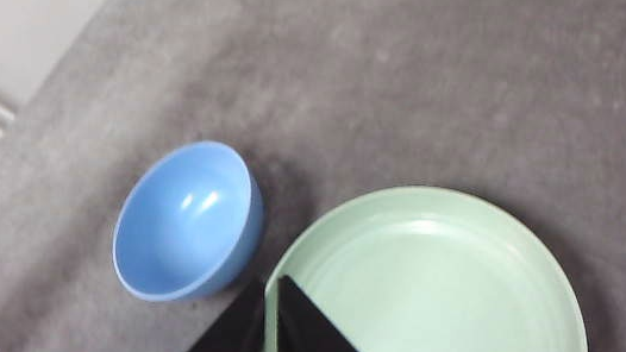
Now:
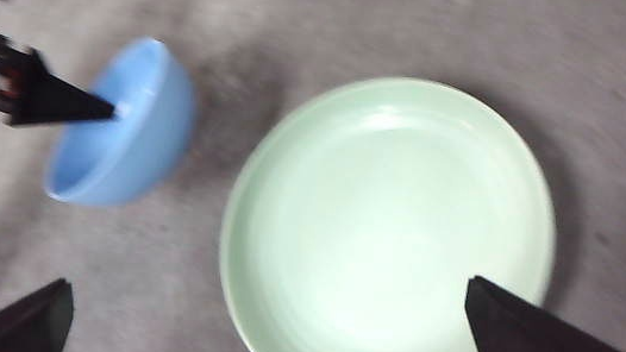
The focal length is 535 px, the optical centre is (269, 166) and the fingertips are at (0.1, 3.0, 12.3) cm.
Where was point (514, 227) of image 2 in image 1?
out of view
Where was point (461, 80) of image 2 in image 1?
[499, 195]
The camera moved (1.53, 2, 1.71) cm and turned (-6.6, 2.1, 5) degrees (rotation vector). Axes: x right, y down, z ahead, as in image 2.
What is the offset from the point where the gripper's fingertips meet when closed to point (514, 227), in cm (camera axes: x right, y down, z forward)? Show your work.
In image 1: out of view, so can't triangulate
Depth: about 28.8 cm
Right of the camera = (x - centre x) * depth / focal length = (514 - 269) * 28.8 / 535 = 13.2 cm
Down from the camera = (y - centre y) * depth / focal length = (227 - 166) * 28.8 / 535 = 3.3 cm
From the fingertips = (right, down, depth) - fingertips = (13.2, 3.3, 28.8) - (0.1, 3.0, 12.3) = (13.1, 0.3, 16.5) cm
Between the fingers? no
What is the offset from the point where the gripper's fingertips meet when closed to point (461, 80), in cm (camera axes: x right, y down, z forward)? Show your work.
In image 1: (499, 195)
Lens distortion: small
Without the rotation = (499, 195) rotated by (6.6, -2.1, -5) degrees = (476, 114)
Shift in y = 114 - 80 = 34 px
Pixels from centre = 114 - 166 = -52 px
Depth = (focal length * move down - pixels from centre * move ahead) / shift = (535 * 2 - (-52) * 1.71) / 34 = (1070 - (-88.92)) / 34 = 1158.92 / 34 = 34.1 cm
Right of the camera = (x - centre x) * depth / focal length = (461 - 269) * 34.1 / 535 = 12.2 cm
Down from the camera = (y - centre y) * depth / focal length = (80 - 166) * 34.1 / 535 = -5.5 cm
From the fingertips = (right, down, depth) - fingertips = (12.2, -5.5, 34.1) - (0.1, 3.0, 12.3) = (12.1, -8.5, 21.8) cm
Between the fingers? no
